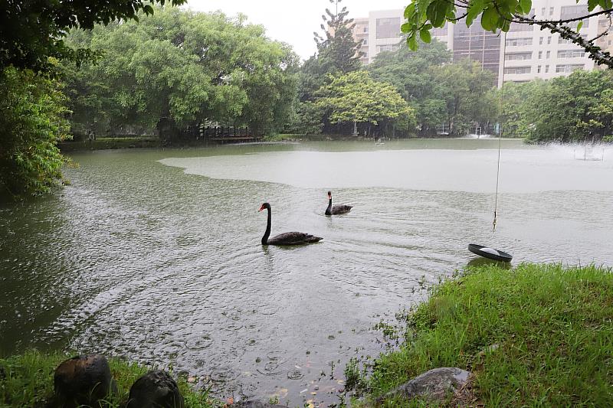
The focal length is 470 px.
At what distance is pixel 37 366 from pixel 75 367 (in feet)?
1.73

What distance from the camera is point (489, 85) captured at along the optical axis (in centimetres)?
4225

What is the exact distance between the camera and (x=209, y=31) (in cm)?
2358

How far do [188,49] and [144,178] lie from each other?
12.4 metres

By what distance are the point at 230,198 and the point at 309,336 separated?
22.3 feet

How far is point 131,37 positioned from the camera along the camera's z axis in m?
22.8

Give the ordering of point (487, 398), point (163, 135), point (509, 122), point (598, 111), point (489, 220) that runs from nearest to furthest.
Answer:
point (487, 398) < point (489, 220) < point (598, 111) < point (163, 135) < point (509, 122)

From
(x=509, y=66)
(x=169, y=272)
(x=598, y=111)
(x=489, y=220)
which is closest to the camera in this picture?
(x=169, y=272)

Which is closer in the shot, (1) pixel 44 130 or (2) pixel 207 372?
(2) pixel 207 372

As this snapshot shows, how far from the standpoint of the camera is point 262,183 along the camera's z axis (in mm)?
12781

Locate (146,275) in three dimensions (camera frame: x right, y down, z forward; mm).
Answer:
(-1823, 822, 5371)

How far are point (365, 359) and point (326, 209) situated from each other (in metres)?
5.82

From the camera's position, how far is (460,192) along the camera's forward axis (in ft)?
37.5

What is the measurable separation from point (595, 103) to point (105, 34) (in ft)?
77.7

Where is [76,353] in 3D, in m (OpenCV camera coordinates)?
(-1.73, 1.12, 3.54)

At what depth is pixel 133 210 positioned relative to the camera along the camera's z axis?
907 cm

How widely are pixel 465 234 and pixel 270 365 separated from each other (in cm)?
480

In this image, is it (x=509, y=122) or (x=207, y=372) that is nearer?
(x=207, y=372)

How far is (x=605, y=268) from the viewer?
5125mm

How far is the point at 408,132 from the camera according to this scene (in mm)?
42781

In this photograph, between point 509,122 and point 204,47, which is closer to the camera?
point 204,47

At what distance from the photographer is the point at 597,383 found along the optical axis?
2500mm

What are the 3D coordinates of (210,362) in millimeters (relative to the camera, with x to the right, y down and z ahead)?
(-713, 1176, 3490)
